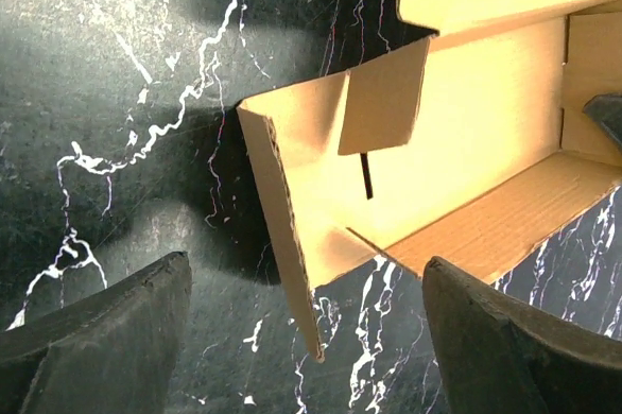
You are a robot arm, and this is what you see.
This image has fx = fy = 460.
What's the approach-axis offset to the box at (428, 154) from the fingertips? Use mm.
About 92 mm, forward only.
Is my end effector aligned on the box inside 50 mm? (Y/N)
N
